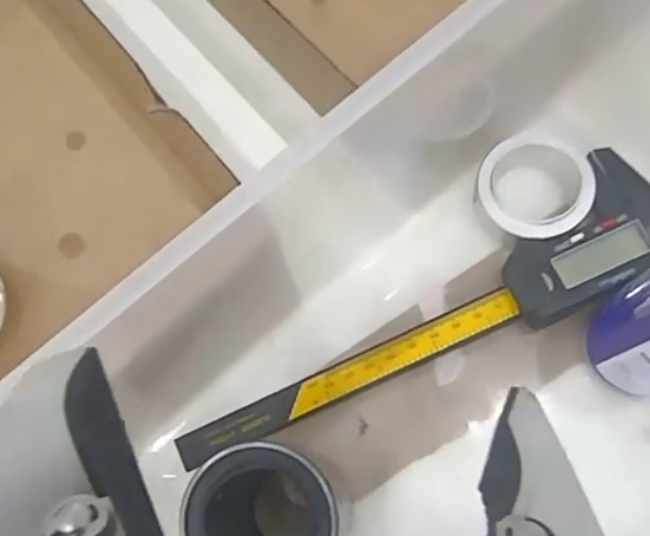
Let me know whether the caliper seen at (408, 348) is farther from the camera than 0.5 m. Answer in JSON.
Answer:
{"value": false}
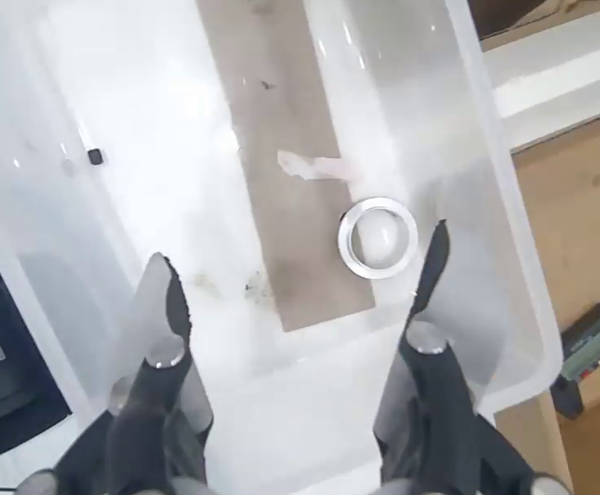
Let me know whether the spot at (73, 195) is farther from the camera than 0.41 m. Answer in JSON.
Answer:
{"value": false}
